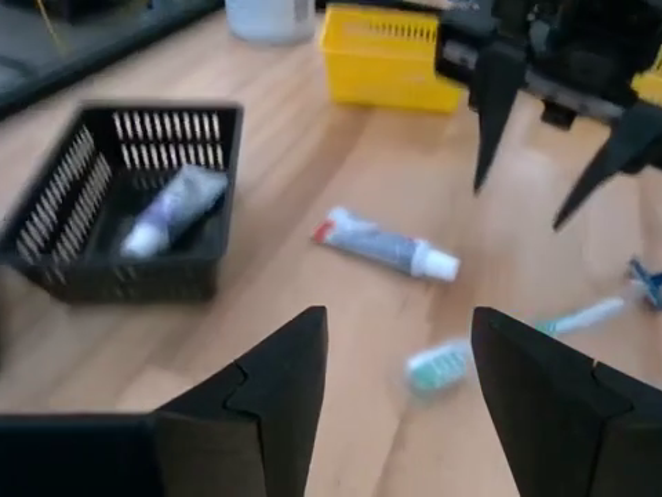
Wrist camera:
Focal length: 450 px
Operator: Is the spot at pixel <159, 162> or the spot at pixel <495, 405> the nearer one? Format: JSON
Robot: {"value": "spot at pixel <495, 405>"}
Operator: Does the gap between the lens and the spot at pixel <541, 148> exceed 90 cm? Format: JSON
Robot: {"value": false}
Operator: Guess how far the spot at pixel <221, 94> is from the lens. [cm] A rough figure will do. Format: JSON
Robot: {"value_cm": 45}
Operator: Along the viewing direction, how far away is the spot at pixel <371, 124>? [cm] A rough figure will do. Format: JSON
Robot: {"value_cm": 43}
Operator: Give me the depth of the spot at pixel <350, 363>. [cm] A rough figure will do. Format: JSON
Robot: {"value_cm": 25}
Operator: The spot at pixel <371, 124> and the spot at pixel <541, 148>: distance? [cm] A rough figure will do. Format: JSON
Robot: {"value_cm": 16}
Operator: What's the distance from my viewpoint to the spot at pixel <353, 435>? [cm] A rough figure will do. Format: JSON
Robot: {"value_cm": 22}
